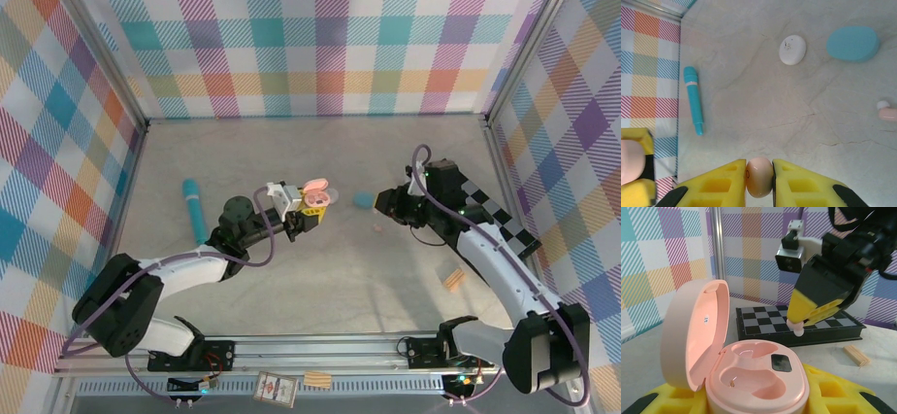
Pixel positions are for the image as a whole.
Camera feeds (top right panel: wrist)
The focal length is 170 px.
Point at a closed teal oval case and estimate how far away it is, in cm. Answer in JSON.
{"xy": [852, 43], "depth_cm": 20.6}
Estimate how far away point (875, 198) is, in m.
0.20
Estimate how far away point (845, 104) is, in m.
0.23
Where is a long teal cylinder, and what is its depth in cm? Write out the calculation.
Position in the image: (693, 99)
Endpoints: (689, 66), (698, 135)
Apparent size = √((698 - 689)² + (135 - 66)²) = 70 px
Actual size ≈ 23.2 cm
Depth = focal length · actual size / apparent size = 170 · 23.2 / 70 = 56.3 cm
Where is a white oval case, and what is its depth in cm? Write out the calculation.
Position in the image: (793, 49)
Endpoints: (785, 64), (799, 36)
Apparent size = √((799 - 785)² + (64 - 36)²) = 31 px
Actual size ≈ 4.9 cm
Depth = focal length · actual size / apparent size = 170 · 4.9 / 31 = 26.9 cm
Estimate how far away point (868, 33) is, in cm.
19.4
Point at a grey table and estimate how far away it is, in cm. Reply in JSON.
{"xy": [785, 108], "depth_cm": 30.9}
